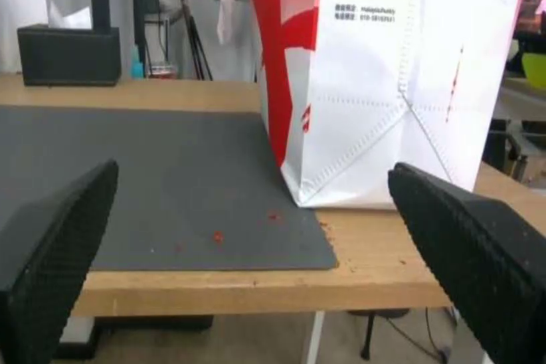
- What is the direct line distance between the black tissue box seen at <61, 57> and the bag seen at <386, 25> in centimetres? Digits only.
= 68.6
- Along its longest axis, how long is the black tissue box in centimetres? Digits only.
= 21.3
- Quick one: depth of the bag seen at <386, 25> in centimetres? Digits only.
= 30.3
